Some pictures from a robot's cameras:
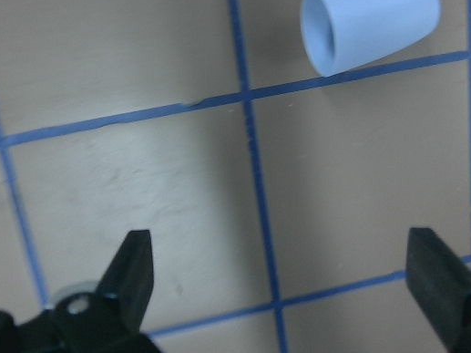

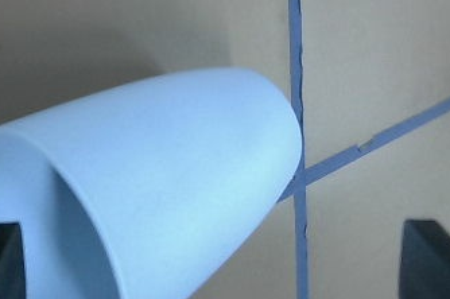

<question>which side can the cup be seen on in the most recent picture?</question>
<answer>Left</answer>
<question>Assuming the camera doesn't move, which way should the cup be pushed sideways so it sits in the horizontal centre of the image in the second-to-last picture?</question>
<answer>Left</answer>
